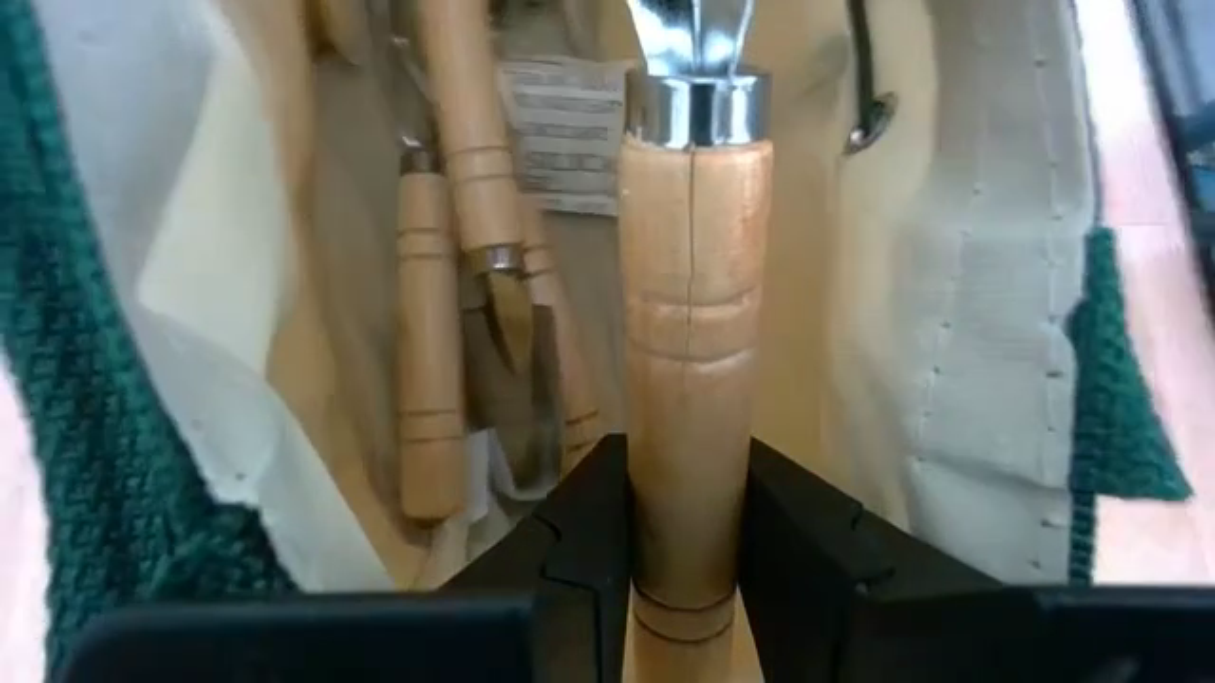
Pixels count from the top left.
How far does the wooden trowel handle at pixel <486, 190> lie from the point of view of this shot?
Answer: 6.4 inches
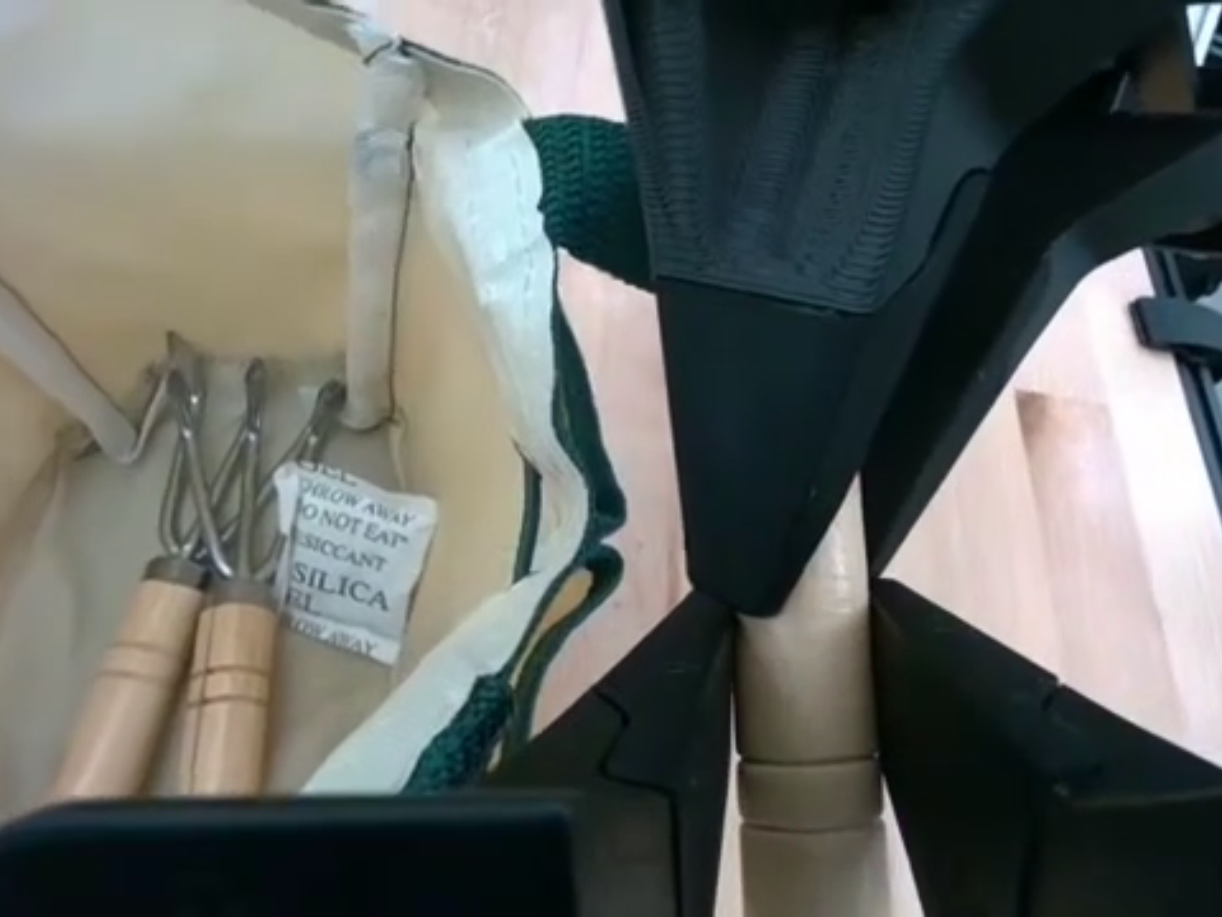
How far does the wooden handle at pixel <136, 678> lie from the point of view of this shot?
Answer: 7.9 inches
